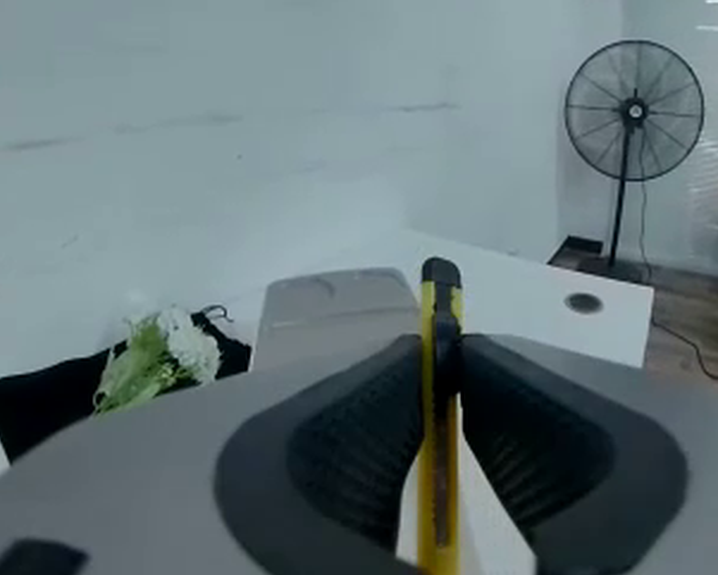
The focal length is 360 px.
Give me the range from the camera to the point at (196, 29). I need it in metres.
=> about 0.460 metres
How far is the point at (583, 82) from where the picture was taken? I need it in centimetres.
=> about 157.3 centimetres
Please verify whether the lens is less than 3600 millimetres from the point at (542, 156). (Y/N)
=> Y
